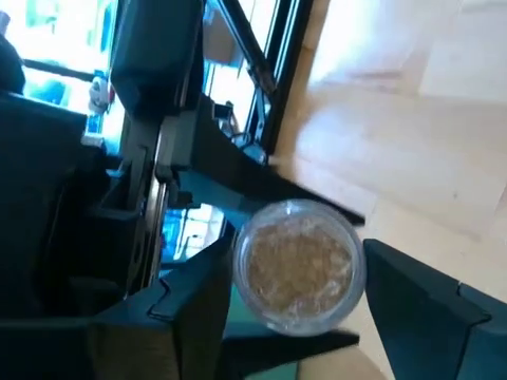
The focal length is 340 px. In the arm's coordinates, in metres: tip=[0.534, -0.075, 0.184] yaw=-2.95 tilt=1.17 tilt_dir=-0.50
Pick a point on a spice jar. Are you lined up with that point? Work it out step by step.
Spice jar: at (300, 263)
Going straight down, the gripper lands at: (296, 252)
Gap right in the image ≈ 0.007 m
Gap up in the image ≈ -0.003 m
Image right, in the arm's axes = (cos(yaw), sin(yaw)) = (cos(-2.95), sin(-2.95)) = (-0.982, -0.190)
Image up, in the arm's axes = (-sin(yaw), cos(yaw)) = (0.190, -0.982)
Move = gap right × image right + gap up × image up = 0.007 × (-0.982, -0.190) + (-0.003) × (0.190, -0.982) = (-0.007, 0.002) m
Target = tip + move = (0.534, -0.075) + (-0.007, 0.002) = (0.527, -0.073) m
Length of the move = √((-0.007)² + 0.002²) = 0.007 m
Lined up (within 0.02 m)? 0.007 < 0.02, so yes
